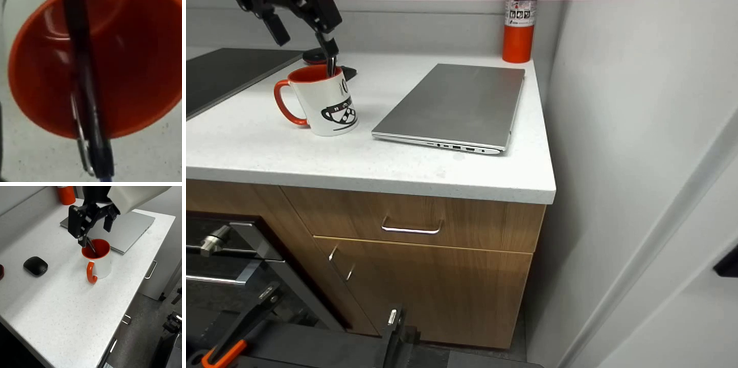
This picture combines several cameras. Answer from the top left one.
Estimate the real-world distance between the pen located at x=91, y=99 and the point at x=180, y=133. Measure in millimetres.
168 millimetres

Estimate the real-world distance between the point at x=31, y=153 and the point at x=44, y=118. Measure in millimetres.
145 millimetres

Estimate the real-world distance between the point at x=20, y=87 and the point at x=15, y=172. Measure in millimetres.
170 millimetres

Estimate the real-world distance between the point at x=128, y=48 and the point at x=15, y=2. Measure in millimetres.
88 millimetres

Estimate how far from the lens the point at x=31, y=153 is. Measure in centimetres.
34.3 centimetres

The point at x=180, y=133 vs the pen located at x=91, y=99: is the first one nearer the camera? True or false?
false

